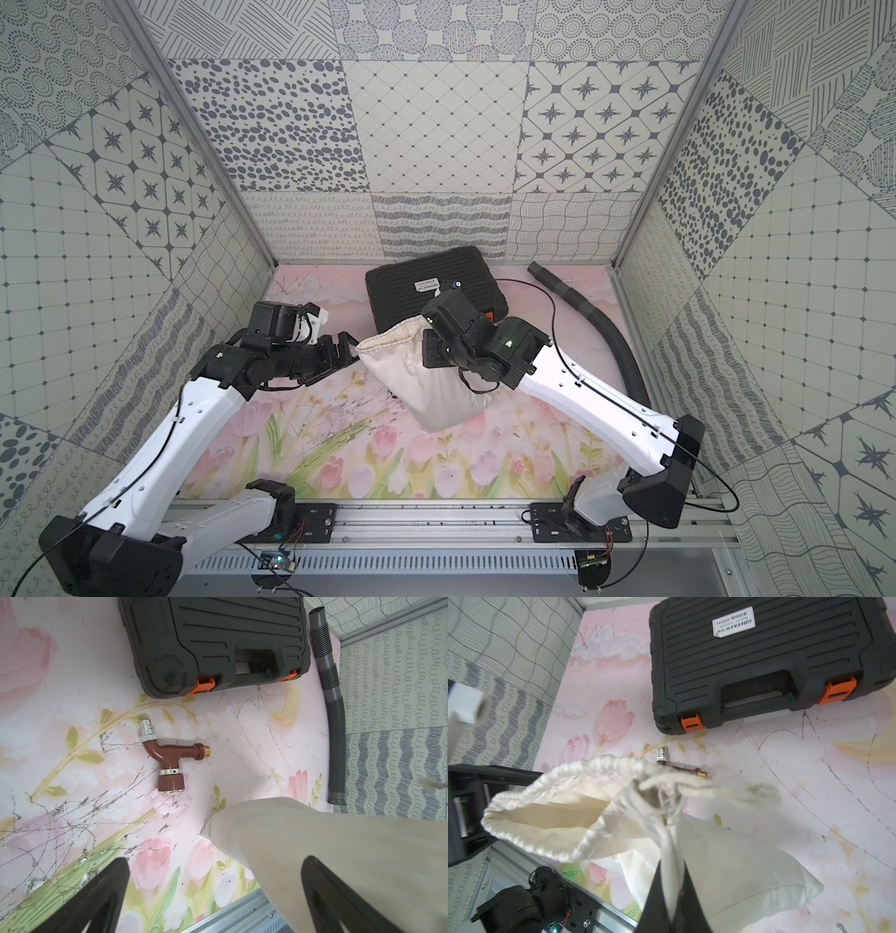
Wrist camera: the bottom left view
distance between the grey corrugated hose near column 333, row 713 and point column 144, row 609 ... 0.631 m
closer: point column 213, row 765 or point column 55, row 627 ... Point column 55, row 627
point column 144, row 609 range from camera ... 0.195 m
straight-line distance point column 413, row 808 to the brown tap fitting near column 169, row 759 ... 0.760 m
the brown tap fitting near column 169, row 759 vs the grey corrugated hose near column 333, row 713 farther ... The grey corrugated hose
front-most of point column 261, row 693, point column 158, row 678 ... Point column 158, row 678
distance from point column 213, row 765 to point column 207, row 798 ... 0.059 m
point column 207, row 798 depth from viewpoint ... 0.347 m
